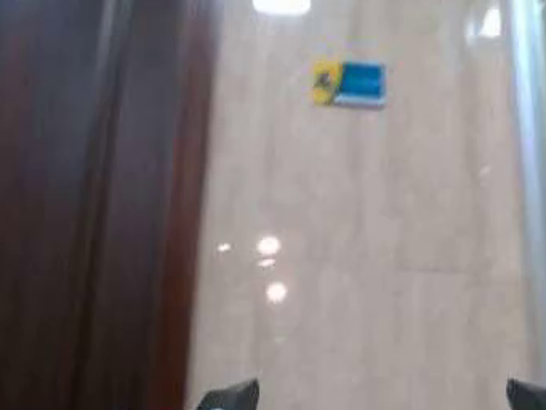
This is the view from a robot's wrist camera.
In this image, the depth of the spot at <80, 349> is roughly 87.4 centimetres.
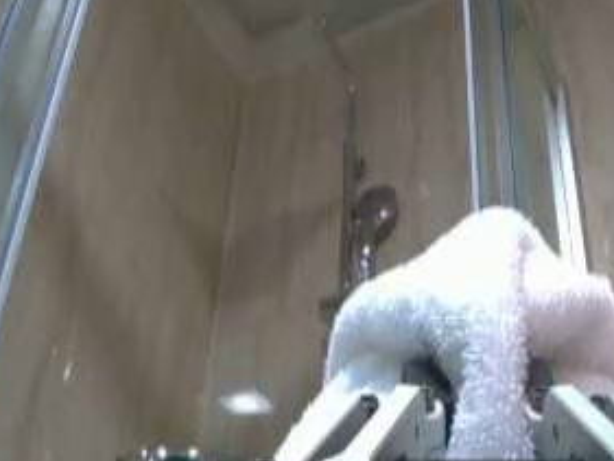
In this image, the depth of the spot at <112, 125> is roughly 156.4 centimetres.
